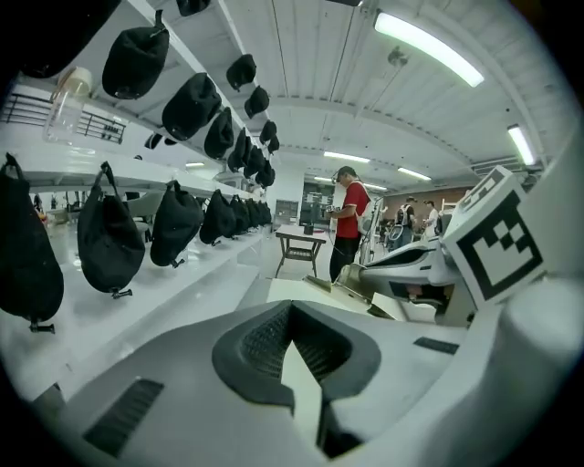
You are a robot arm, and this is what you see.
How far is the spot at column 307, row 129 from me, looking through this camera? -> 280.1 centimetres
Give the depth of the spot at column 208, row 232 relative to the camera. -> 55.8 centimetres
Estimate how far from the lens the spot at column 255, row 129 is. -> 139.7 centimetres
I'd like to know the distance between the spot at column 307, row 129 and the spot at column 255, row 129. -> 203.2 centimetres
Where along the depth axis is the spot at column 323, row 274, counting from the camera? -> 229.9 centimetres
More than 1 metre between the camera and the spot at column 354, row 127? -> yes
